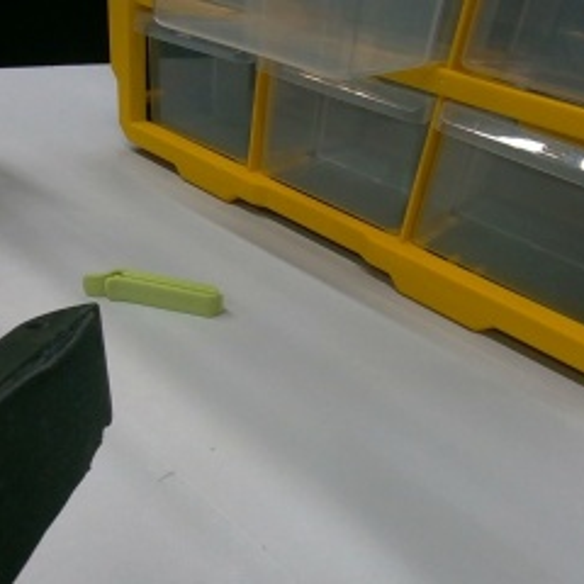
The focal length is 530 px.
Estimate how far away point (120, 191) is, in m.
0.362
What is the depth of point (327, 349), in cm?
25.4
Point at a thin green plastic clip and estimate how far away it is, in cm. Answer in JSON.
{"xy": [135, 285], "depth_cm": 25.5}
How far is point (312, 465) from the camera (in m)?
0.195
